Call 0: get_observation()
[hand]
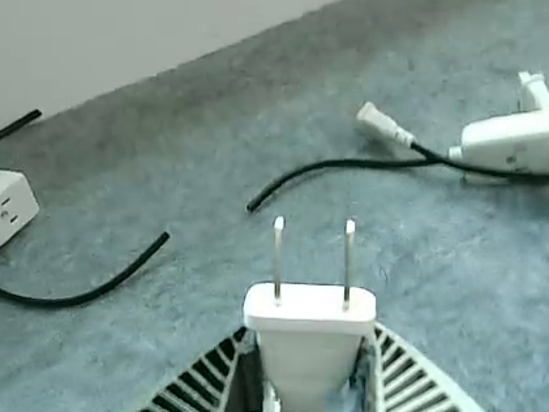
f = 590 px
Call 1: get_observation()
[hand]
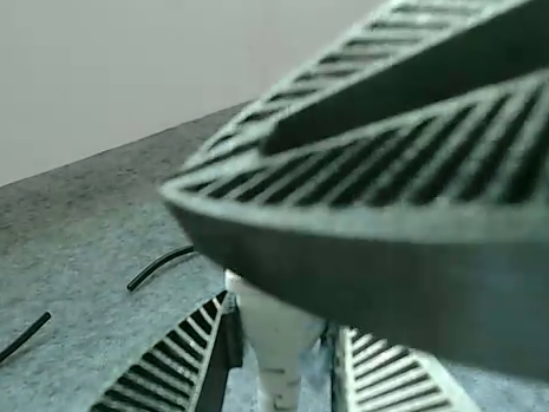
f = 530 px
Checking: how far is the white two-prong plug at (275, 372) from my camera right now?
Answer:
123 mm
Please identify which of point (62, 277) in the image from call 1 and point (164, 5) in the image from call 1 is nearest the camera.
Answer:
point (62, 277) in the image from call 1
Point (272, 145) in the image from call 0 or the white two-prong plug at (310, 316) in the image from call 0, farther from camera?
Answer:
point (272, 145) in the image from call 0
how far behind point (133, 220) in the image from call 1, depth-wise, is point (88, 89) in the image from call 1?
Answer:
73 mm
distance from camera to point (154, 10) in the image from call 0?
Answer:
464 mm
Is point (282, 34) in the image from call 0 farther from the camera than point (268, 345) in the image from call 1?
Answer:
yes
